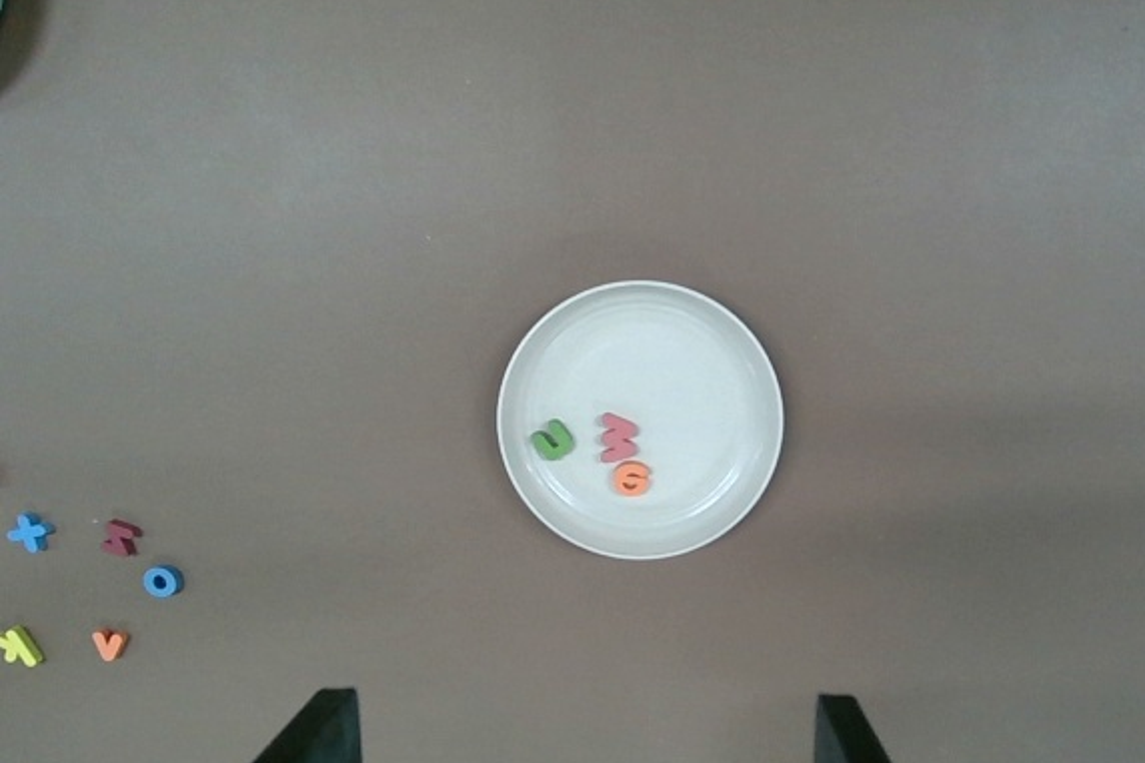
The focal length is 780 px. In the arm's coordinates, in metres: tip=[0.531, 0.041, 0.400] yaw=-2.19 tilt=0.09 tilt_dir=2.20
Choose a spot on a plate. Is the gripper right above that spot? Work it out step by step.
Plate: pixel (647, 357)
Going straight down, the gripper lands at: (640, 402)
Offset right in the image ≈ 0.006 m
Offset up in the image ≈ 0.033 m
Image right, in the arm's axes = (cos(yaw), sin(yaw)) = (cos(-2.19), sin(-2.19)) = (-0.580, -0.814)
Image up, in the arm's axes = (-sin(yaw), cos(yaw)) = (0.814, -0.580)
Move = offset right × image right + offset up × image up = 0.006 × (-0.580, -0.814) + 0.033 × (0.814, -0.580) = (0.023, -0.024) m
Goal = tip + move = (0.531, 0.041) + (0.023, -0.024) = (0.554, 0.017) m
Distance to move = √(0.023² + (-0.024)²) = 0.033 m
Lined up (within 0.02 m)? 0.033 ≥ 0.02, so no
